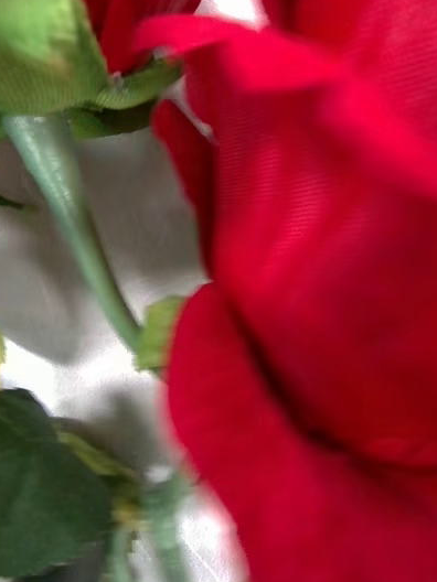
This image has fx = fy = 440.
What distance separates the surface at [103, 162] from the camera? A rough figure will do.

9 centimetres

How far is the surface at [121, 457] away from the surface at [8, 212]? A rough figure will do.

6 centimetres

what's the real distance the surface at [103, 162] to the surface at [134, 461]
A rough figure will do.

7 centimetres

